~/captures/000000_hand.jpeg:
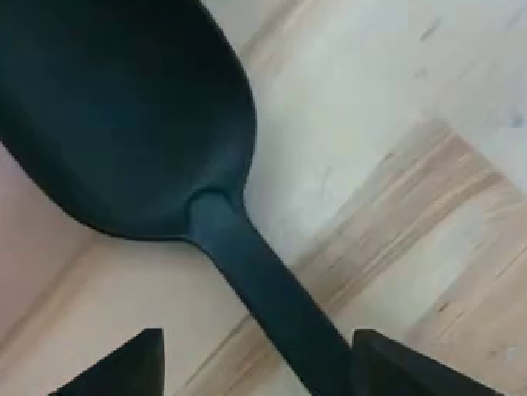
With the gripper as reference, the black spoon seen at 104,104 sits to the left.
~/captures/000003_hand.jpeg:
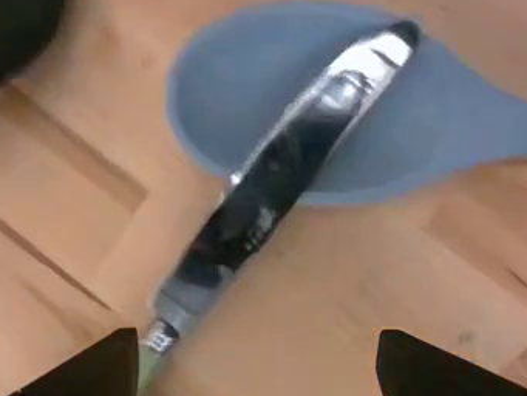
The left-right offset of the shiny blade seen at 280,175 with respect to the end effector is 0.009 m to the right.
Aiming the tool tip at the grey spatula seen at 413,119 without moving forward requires 0.045 m to the right and 0.045 m up.
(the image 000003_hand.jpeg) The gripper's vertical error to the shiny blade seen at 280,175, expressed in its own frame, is 0.030 m up.
